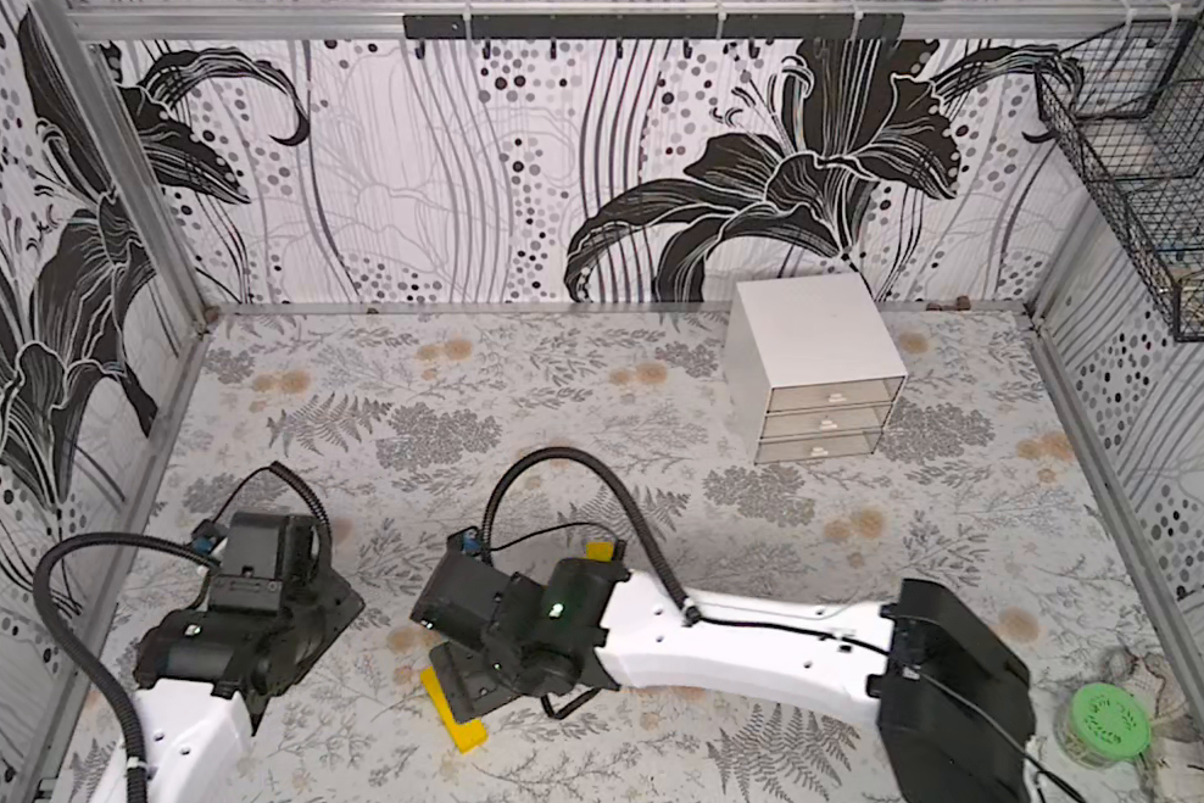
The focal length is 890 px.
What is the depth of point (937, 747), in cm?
45.7
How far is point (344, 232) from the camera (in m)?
1.181
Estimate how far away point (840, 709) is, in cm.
50.8
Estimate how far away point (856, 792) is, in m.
0.833
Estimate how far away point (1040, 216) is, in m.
1.166
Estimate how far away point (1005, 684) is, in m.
0.521
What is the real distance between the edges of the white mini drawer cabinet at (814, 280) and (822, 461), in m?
0.217
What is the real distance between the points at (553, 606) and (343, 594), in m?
0.228
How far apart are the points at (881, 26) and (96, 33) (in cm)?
82.6
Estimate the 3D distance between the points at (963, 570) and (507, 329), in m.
0.634
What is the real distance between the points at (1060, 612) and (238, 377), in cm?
101.1
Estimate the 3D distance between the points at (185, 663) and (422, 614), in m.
0.163
